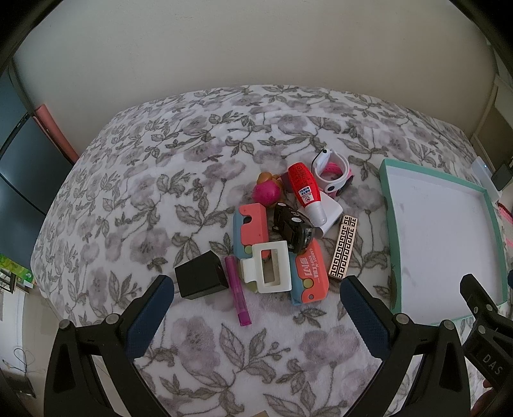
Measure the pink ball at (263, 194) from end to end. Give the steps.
True size ≈ 3.6 cm
Opposite edges: (252, 198), (279, 189)
Apparent size = √((279 - 252)² + (198 - 189)²) = 28 px
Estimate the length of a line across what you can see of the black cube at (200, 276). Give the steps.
True size ≈ 4.2 cm
Opposite edges: (194, 258), (206, 295)
Apparent size = √((206 - 194)² + (295 - 258)²) = 39 px
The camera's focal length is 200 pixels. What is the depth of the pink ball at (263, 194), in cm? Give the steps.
Distance = focal length · true size / apparent size = 200 · 3.6 / 28 = 25.7 cm
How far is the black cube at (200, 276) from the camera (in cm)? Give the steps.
Distance = focal length · true size / apparent size = 200 · 4.2 / 39 = 21.5 cm
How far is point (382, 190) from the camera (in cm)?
24.0
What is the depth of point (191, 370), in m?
0.171
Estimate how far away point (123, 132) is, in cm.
46.3
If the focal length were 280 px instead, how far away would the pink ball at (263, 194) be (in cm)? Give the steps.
Distance = focal length · true size / apparent size = 280 · 3.6 / 28 = 36.0 cm
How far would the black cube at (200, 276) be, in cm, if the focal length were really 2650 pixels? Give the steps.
Distance = focal length · true size / apparent size = 2650 · 4.2 / 39 = 285.4 cm
